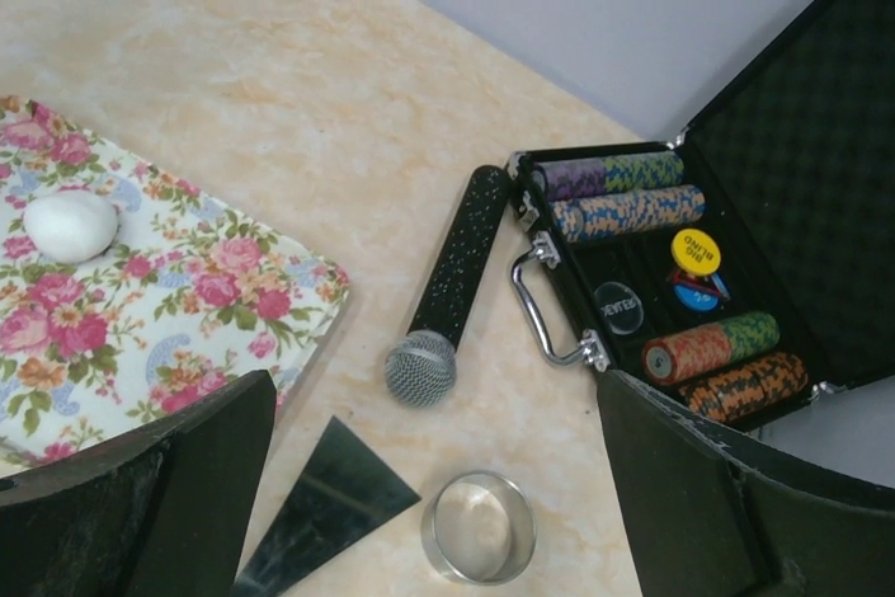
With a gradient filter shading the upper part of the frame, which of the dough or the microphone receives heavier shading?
the dough

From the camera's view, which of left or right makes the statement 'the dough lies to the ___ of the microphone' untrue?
right

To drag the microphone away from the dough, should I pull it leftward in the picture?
no

